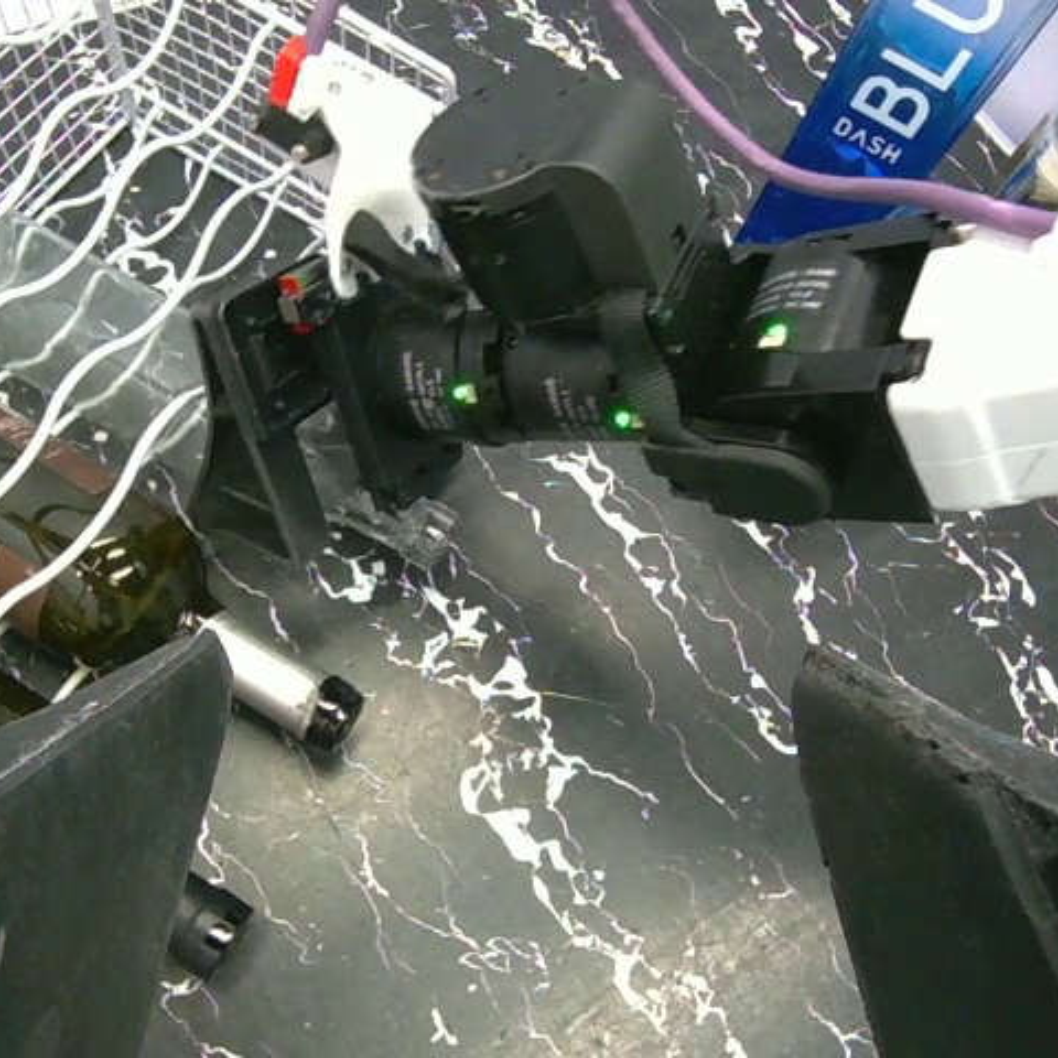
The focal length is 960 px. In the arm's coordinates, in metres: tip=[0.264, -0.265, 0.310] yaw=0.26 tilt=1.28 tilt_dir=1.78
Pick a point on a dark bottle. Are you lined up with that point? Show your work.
Dark bottle: at (104, 616)
Where the gripper would land if lowered straight down: (390, 838)
Error right in the picture ≈ -0.116 m
Error up in the picture ≈ 0.072 m
Picture right, in the arm's axes = (cos(yaw), sin(yaw)) = (cos(0.26), sin(0.26)) = (0.966, 0.257)
Picture up, in the arm's axes = (-sin(yaw), cos(yaw)) = (-0.257, 0.966)
Move = error right · picture right + error up · picture up = -0.116 · (0.966, 0.257) + 0.072 · (-0.257, 0.966) = (-0.131, 0.040) m
Goal = tip + move = (0.264, -0.265) + (-0.131, 0.040) = (0.133, -0.225) m
Length of the move = √((-0.131)² + 0.040²) = 0.137 m
Lined up (within 0.02 m)? 0.137 ≥ 0.02, so no
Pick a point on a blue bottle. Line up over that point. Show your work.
Blue bottle: at (935, 49)
Where the gripper would land if lowered straight down: (390, 838)
Error right in the picture ≈ 0.180 m
Error up in the picture ≈ 0.271 m
Picture right, in the arm's axes = (cos(yaw), sin(yaw)) = (cos(0.26), sin(0.26)) = (0.966, 0.257)
Picture up, in the arm's axes = (-sin(yaw), cos(yaw)) = (-0.257, 0.966)
Move = error right · picture right + error up · picture up = 0.180 · (0.966, 0.257) + 0.271 · (-0.257, 0.966) = (0.104, 0.308) m
Goal = tip + move = (0.264, -0.265) + (0.104, 0.308) = (0.368, 0.043) m
Length of the move = √(0.104² + 0.308²) = 0.325 m
Lined up before the move (within 0.02 m)? 0.325 ≥ 0.02, so no
